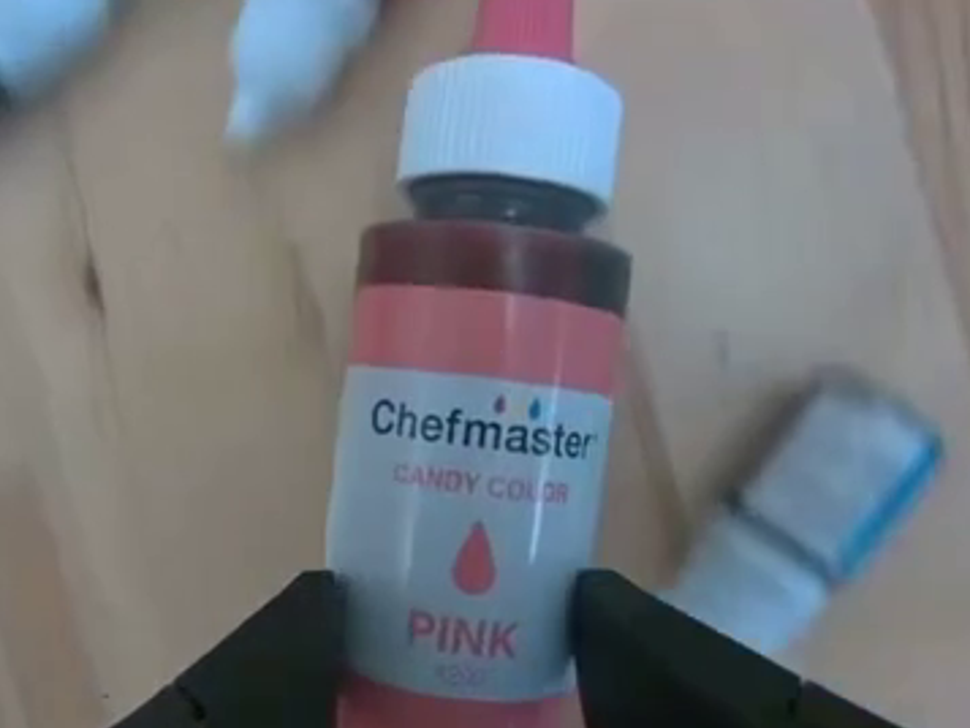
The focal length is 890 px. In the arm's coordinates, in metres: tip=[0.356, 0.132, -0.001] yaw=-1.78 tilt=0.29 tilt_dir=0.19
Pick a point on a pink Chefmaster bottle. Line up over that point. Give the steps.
Pink Chefmaster bottle: pixel (471, 490)
Spot straight below the gripper: (457, 602)
Error right in the image: about 0.002 m
Error up in the image: about 0.016 m
Image right, in the arm's axes = (cos(yaw), sin(yaw)) = (cos(-1.78), sin(-1.78)) = (-0.208, -0.978)
Image up, in the arm's axes = (-sin(yaw), cos(yaw)) = (0.978, -0.208)
Move = error right * image right + error up * image up = 0.002 * (-0.208, -0.978) + 0.016 * (0.978, -0.208) = (0.015, -0.005) m
Target = tip + move = (0.356, 0.132) + (0.015, -0.005) = (0.371, 0.127) m
Length of the move = sqrt(0.015^2 + (-0.005)^2) = 0.016 m
Lined up already (within 0.02 m)? 0.016 < 0.02, so yes
